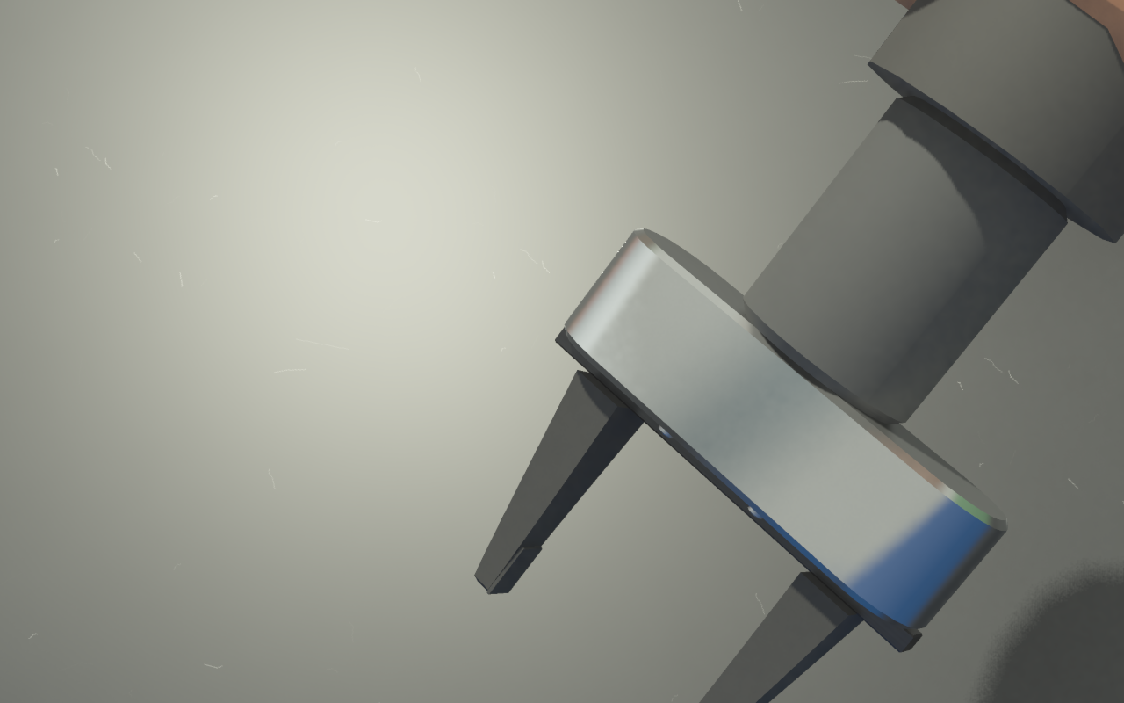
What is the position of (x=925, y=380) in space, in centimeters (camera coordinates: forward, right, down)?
(40.0, 9.6, 0.8)

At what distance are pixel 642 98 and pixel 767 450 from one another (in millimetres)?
339

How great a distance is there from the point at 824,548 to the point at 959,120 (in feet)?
0.371

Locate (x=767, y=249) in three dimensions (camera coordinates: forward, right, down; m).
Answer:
(0.674, 0.091, -0.045)

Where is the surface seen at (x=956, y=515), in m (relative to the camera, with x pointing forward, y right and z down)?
(0.380, 0.099, 0.041)

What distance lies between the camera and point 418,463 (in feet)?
2.075

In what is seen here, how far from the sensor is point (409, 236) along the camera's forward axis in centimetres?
67.6

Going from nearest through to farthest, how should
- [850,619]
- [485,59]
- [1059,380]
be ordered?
[850,619], [1059,380], [485,59]

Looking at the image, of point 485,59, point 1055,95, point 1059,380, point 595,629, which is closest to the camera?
point 1055,95

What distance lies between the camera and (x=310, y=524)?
2.040 ft

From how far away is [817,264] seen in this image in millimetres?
396

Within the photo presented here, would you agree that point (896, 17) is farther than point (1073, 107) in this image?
Yes

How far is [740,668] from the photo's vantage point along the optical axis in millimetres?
412

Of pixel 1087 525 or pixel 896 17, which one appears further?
pixel 896 17

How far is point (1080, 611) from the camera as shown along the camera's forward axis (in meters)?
0.607

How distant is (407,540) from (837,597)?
0.253 metres

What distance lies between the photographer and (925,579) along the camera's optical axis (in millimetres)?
385

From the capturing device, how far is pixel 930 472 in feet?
1.254

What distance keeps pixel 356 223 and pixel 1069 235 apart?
0.318 m

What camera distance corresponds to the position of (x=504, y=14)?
0.726 meters

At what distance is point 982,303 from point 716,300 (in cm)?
7.0

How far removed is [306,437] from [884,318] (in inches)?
12.46

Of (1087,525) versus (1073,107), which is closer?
(1073,107)
